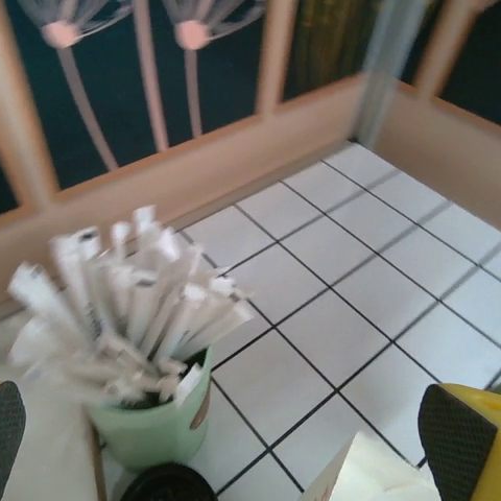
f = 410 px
In a selfie-style mirrored version of this photo, is the black round lid at pixel (167, 482) on the right side?
=> yes
After a quarter turn to the left, which edge would the black round lid at pixel (167, 482) be closer to, the top or bottom?
=> bottom
